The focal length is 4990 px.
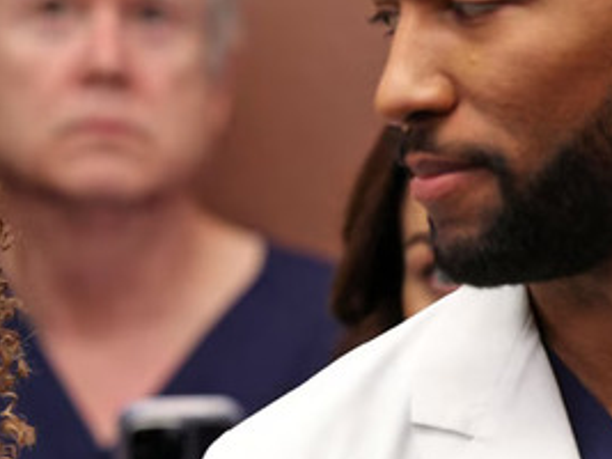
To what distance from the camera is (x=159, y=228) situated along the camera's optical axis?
828cm

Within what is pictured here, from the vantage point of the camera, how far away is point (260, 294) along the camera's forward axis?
26.7ft

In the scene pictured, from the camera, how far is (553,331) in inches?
199

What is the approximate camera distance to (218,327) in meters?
8.07

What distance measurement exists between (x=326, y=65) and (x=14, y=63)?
2.81 ft

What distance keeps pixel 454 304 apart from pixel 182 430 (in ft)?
3.36

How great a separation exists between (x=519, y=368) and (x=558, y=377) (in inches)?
2.2

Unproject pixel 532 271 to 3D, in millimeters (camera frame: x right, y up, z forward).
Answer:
(215, -40, 4732)

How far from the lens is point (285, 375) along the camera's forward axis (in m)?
7.84

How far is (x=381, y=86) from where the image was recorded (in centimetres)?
475

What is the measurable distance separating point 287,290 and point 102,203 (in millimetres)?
337

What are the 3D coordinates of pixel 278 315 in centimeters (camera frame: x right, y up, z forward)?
(-4, -14, 804)

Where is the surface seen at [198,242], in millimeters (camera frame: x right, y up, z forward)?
(-181, -21, 8398)

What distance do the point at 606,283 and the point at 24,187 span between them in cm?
344

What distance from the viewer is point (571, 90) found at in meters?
4.66

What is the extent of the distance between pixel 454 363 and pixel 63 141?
10.3 feet

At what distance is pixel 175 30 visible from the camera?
27.0 feet

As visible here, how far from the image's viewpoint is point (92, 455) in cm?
763
